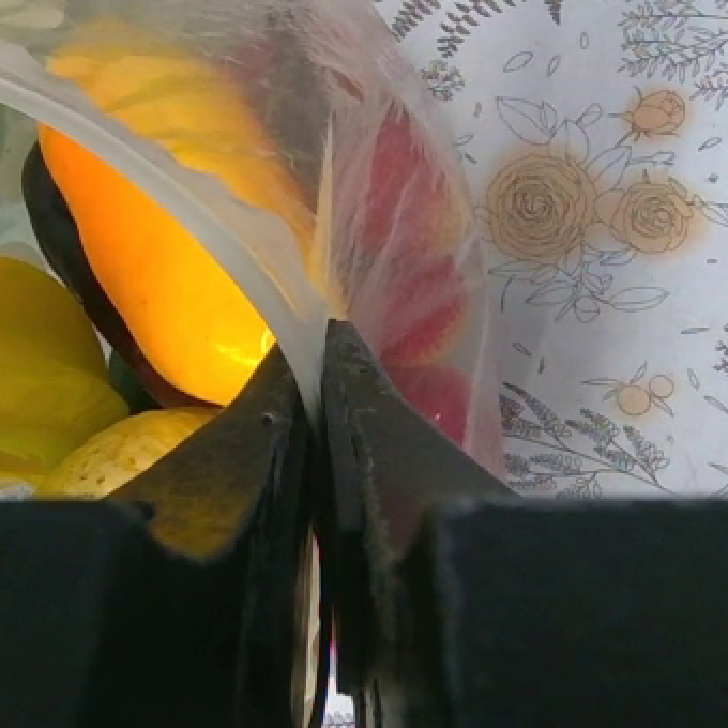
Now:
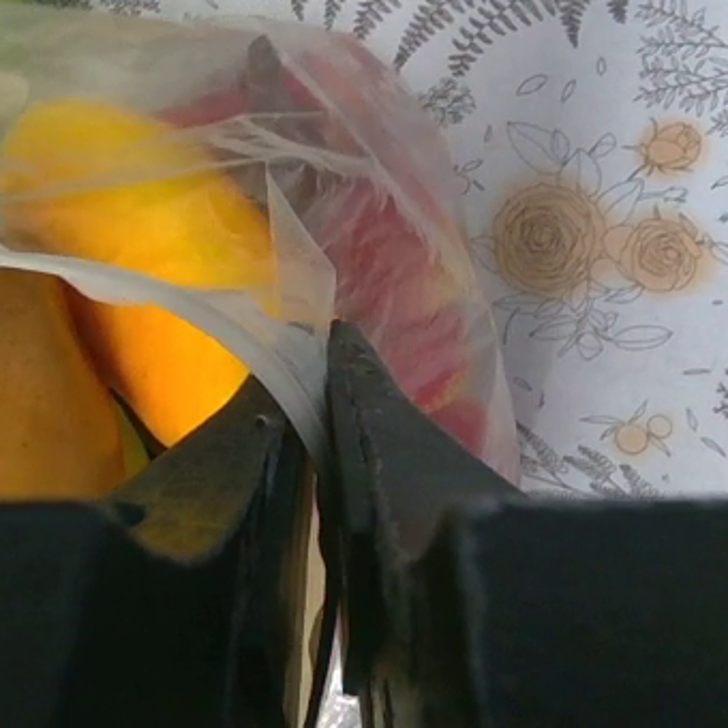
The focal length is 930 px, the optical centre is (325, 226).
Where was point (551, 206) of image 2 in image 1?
[542, 175]
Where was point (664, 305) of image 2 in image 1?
[659, 265]
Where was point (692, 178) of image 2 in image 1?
[679, 142]
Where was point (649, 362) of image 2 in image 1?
[647, 323]
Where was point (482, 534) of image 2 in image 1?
on the gripper
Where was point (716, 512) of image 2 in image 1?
on the gripper
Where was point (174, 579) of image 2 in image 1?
on the gripper
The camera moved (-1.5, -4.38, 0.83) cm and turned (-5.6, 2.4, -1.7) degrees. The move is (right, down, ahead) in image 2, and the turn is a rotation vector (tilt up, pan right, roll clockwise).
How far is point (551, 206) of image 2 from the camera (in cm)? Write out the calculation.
Match in image 1: (542, 175)
Lens distortion: small
With the camera's turn undone = (542, 175) rotated by (5.6, -2.4, 1.7) degrees = (506, 90)
Parallax in y = 90 − 206 = -116 px
Pixels from centre = 90 − 226 = -136 px
Depth = (focal length × move down − pixels from centre × move ahead) ÷ parallax = (930 × (-4.38) − (-136) × 0.83) ÷ (-116) = (-4073.4 − (-112.88)) ÷ (-116) = -3960.52 ÷ (-116) = 34.1 cm
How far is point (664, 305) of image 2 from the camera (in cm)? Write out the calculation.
Match in image 1: (659, 265)
Lens distortion: small
With the camera's turn undone = (659, 265) rotated by (5.6, -2.4, 1.7) degrees = (616, 183)
Parallax in y = 183 − 305 = -122 px
Pixels from centre = 183 − 226 = -43 px
Depth = (focal length × move down − pixels from centre × move ahead) ÷ parallax = (930 × (-4.38) − (-43) × 0.83) ÷ (-122) = (-4073.4 − (-35.69)) ÷ (-122) = -4037.71 ÷ (-122) = 33.1 cm
